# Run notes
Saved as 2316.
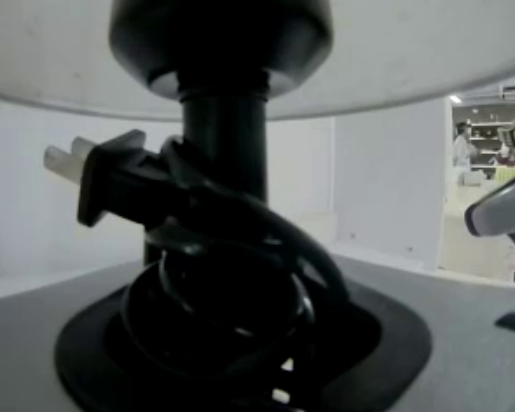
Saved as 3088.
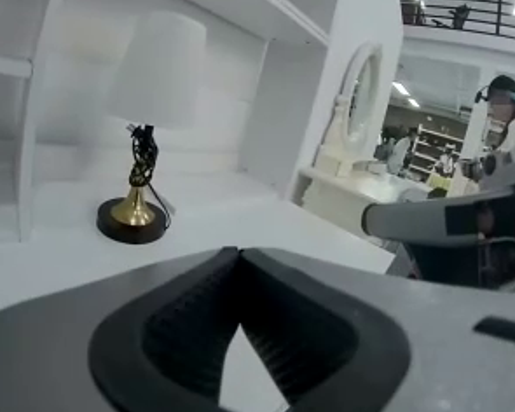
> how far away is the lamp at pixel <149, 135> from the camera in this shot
The lamp at pixel <149, 135> lies at roughly 415 mm from the camera.
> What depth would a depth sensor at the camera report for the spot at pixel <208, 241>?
The depth at the spot at pixel <208, 241> is 519 mm.
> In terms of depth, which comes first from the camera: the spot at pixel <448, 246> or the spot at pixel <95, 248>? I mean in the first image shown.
Weighing the spot at pixel <448, 246> against the spot at pixel <95, 248> for camera distance, the nearer is the spot at pixel <95, 248>.
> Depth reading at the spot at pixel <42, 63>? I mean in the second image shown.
The image puts the spot at pixel <42, 63> at a depth of 232 mm.
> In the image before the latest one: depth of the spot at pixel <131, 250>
The spot at pixel <131, 250> is at a depth of 325 mm.
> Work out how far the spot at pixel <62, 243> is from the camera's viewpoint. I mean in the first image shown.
The range from the camera to the spot at pixel <62, 243> is 266 mm.
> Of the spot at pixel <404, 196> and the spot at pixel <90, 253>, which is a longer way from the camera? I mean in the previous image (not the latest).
Of the spot at pixel <404, 196> and the spot at pixel <90, 253>, the one with the larger depth is the spot at pixel <404, 196>.
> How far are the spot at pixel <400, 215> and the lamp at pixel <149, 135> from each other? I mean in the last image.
From the spot at pixel <400, 215> to the lamp at pixel <149, 135> it is 389 mm.
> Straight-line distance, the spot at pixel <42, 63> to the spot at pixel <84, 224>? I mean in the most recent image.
The spot at pixel <84, 224> lies at a distance from the spot at pixel <42, 63> of about 284 mm.
